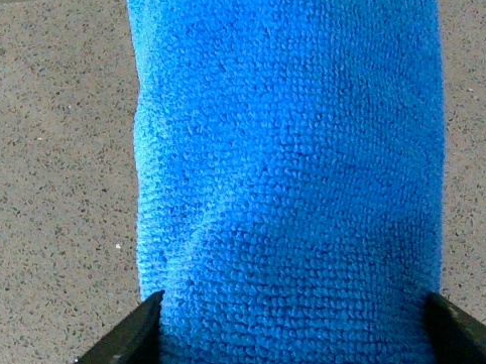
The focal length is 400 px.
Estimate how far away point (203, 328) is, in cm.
8.0
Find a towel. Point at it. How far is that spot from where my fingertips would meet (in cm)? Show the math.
Where the fingertips would meet: pixel (290, 308), depth ≈ 10.2 cm
Towel: pixel (289, 144), depth ≈ 9.0 cm
Ahead = object depth - fingertip depth = 9.0 - 10.2 = -1.2 cm
Right of the fingertips ≈ -0.1 cm
Down from the fingertips ≈ -3.9 cm
Distance = √(ahead² + right² + down²) = √((-1.2)² + (-0.1)² + (-3.9)²) = 4.1 cm
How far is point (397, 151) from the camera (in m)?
0.103
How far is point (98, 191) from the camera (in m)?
0.274
